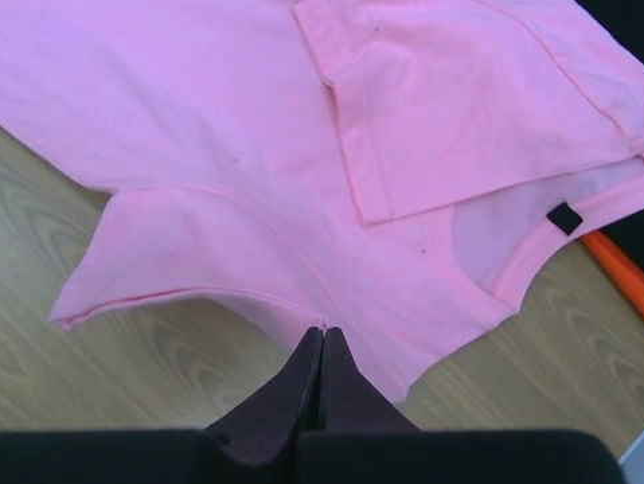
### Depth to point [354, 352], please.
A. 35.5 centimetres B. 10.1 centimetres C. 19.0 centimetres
A

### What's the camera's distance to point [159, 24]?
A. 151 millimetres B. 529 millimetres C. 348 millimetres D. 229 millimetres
C

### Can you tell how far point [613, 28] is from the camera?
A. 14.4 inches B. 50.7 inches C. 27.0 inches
A

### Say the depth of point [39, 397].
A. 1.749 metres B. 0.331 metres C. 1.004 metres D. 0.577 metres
B

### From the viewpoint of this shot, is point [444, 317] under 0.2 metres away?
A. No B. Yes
A

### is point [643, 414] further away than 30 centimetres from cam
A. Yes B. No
A

